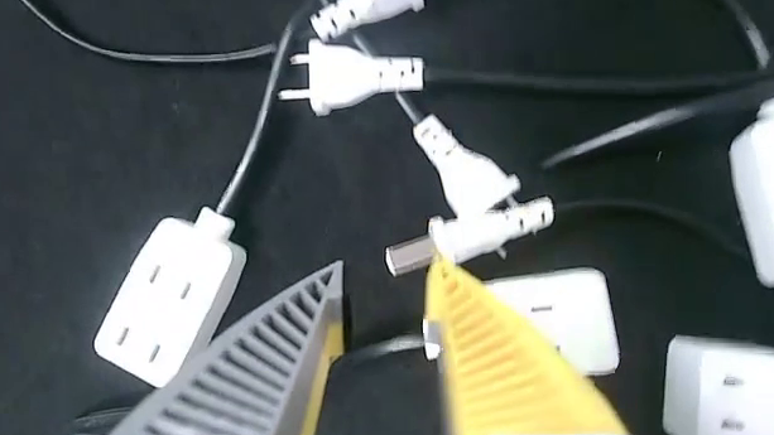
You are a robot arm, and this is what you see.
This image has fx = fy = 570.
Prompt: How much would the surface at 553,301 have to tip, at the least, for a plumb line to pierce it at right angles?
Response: About 5 degrees.

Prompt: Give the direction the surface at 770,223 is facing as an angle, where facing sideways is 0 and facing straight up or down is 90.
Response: About 40 degrees.

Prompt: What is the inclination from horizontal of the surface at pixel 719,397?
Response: About 5 degrees.

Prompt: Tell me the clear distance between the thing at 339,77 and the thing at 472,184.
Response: About 1.0 centimetres.

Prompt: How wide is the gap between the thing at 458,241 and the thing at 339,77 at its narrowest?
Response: About 4.5 centimetres.

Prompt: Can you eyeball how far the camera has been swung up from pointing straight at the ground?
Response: About 5 degrees.

